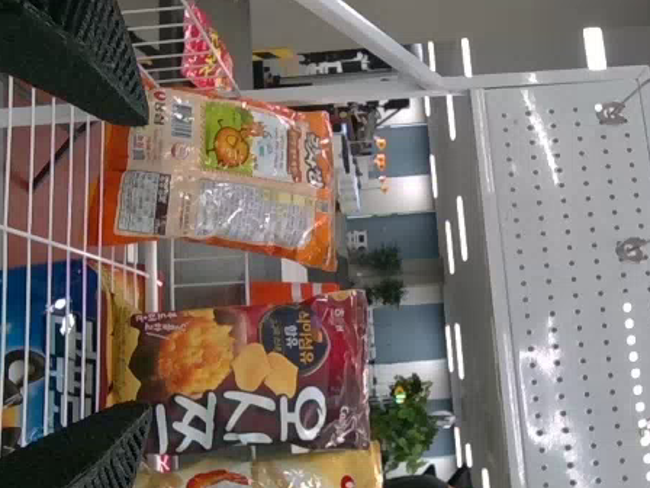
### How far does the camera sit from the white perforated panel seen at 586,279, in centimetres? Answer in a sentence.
The white perforated panel seen at 586,279 is at a depth of 53.6 centimetres.

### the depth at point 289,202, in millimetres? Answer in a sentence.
Relative to the camera, point 289,202 sits at a depth of 554 millimetres.

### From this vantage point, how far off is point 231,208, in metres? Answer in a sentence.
The z-distance from the camera to point 231,208 is 0.527 metres.

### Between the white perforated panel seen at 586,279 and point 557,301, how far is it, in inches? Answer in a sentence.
Measured in 3D, the distance from point 557,301 to the white perforated panel seen at 586,279 is 1.4 inches.

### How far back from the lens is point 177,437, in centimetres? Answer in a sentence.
From the viewpoint of this photo, point 177,437 is 46.8 centimetres away.

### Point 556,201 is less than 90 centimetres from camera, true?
Yes.

